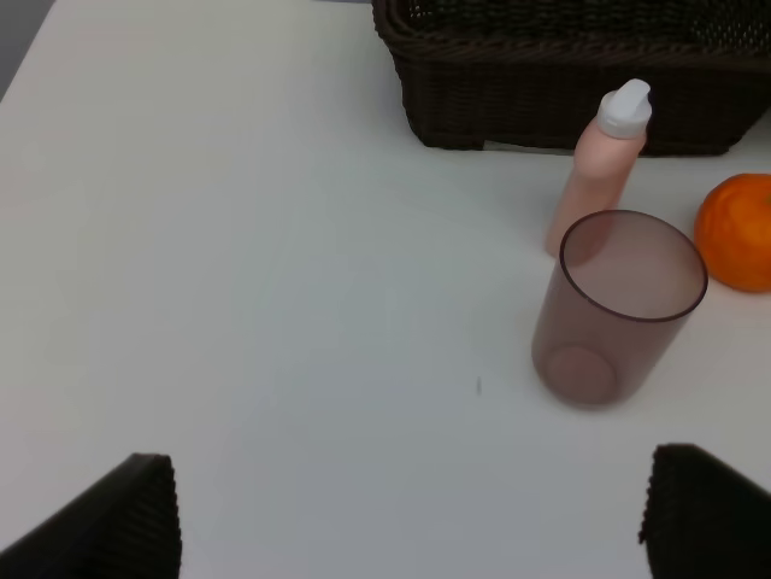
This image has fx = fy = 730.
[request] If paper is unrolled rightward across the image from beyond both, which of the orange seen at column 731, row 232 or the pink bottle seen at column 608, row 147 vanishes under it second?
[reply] The orange.
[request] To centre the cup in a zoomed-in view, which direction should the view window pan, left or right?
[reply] Right.
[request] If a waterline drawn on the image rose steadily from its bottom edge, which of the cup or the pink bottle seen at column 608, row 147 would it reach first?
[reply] The cup.
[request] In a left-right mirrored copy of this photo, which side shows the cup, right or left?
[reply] Left.
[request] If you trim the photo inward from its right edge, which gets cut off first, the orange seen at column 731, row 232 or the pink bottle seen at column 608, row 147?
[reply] The orange.
